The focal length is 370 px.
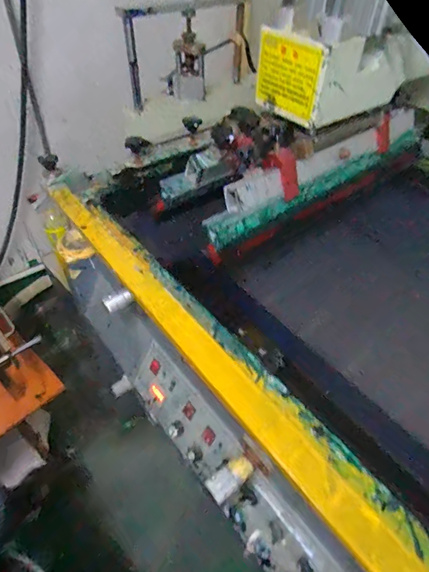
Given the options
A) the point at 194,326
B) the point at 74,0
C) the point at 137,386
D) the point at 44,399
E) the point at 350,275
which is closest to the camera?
the point at 194,326

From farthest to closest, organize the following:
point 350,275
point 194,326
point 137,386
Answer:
point 137,386 > point 350,275 > point 194,326

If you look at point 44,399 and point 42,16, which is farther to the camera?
point 42,16

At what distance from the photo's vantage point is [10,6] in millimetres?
1248

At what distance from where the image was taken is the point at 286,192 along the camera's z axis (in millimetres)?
604

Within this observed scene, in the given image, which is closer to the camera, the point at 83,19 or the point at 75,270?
the point at 75,270

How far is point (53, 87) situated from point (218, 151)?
1.10 metres

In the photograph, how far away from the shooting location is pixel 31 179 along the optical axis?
152.1cm

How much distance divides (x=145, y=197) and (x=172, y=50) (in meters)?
0.35

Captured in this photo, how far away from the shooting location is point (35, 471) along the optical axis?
1170 mm

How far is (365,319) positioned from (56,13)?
55.49 inches

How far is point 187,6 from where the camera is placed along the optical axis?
80.8cm

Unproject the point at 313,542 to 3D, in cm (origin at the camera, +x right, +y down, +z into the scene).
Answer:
(14.0, 36.2, 52.9)

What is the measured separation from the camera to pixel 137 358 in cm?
80.7

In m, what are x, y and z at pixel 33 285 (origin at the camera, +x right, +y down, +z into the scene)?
(-0.857, -0.001, 1.766)

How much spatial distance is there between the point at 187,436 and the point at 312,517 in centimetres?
25.5

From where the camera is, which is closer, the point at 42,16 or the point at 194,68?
the point at 194,68

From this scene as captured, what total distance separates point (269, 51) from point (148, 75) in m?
0.44

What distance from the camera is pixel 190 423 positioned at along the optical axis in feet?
2.27

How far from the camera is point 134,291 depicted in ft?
1.93

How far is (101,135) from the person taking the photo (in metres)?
1.50

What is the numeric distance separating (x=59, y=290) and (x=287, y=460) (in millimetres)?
1634

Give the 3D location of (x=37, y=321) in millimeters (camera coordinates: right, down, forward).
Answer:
(-858, 174, 1810)
